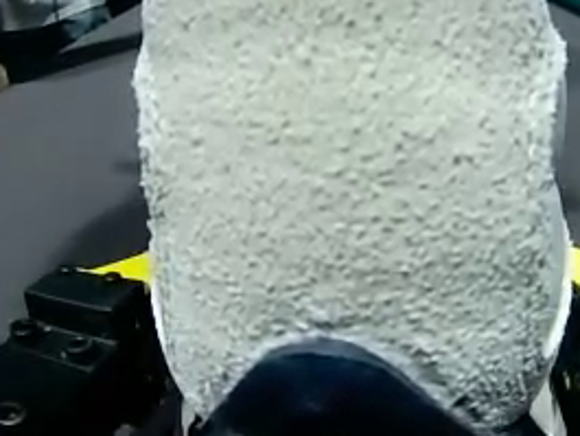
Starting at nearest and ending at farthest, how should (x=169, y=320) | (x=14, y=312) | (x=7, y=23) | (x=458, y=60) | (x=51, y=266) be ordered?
(x=458, y=60), (x=169, y=320), (x=14, y=312), (x=51, y=266), (x=7, y=23)

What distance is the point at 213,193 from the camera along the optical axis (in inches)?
2.63

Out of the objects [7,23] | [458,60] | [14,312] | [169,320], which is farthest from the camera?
[7,23]

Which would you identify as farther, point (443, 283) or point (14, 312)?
point (14, 312)

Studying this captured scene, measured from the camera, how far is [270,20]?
0.060 meters

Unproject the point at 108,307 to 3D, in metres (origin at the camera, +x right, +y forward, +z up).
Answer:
(-0.033, 0.079, -0.018)

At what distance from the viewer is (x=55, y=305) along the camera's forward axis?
0.263 ft

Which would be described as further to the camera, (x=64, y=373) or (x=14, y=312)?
(x=14, y=312)

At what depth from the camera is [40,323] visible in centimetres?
8.1

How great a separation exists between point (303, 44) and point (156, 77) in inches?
0.95

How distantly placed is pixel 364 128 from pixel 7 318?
16.8cm

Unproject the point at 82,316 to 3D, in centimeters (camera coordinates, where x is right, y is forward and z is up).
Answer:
(-3.8, 7.9, -2.0)

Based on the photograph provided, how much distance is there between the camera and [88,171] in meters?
0.251

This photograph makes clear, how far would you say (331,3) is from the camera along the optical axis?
5.7 centimetres

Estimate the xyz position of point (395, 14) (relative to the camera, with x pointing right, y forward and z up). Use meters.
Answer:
(0.014, 0.056, 0.027)

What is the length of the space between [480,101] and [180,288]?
0.053m

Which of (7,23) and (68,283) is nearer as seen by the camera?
(68,283)

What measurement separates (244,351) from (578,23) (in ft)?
1.403

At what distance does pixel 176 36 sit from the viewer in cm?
6.4

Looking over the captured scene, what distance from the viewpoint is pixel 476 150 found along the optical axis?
0.058 metres

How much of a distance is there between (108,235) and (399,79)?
0.174 metres

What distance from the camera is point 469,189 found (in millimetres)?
58

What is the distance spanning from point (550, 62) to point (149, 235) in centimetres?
17.3
